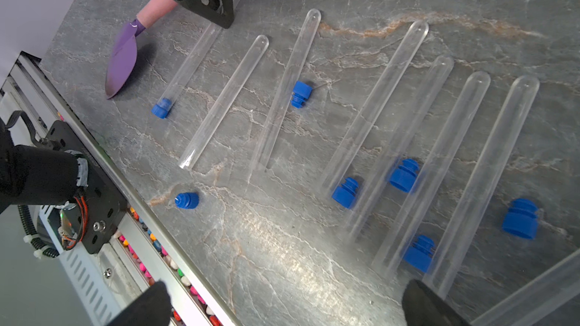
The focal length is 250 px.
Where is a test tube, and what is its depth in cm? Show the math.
Position in the image: (201, 138)
Edge pixels: (182, 168), (265, 36)
Apparent size = sqrt((265 - 182)^2 + (168 - 36)^2) = 156 px
Real size ≈ 15.6 cm
Distance = focal length * real size / apparent size = 250 * 15.6 / 156 = 25.0 cm
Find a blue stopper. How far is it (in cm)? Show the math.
Position in the image: (521, 218)
Edge pixels: (517, 236), (527, 199)
Apparent size = sqrt((527 - 517)^2 + (236 - 199)^2) = 38 px
Real size ≈ 2.3 cm
Distance = focal length * real size / apparent size = 250 * 2.3 / 38 = 15.1 cm
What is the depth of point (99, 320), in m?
0.279
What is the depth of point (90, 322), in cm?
28.4
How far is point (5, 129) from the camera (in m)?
0.269
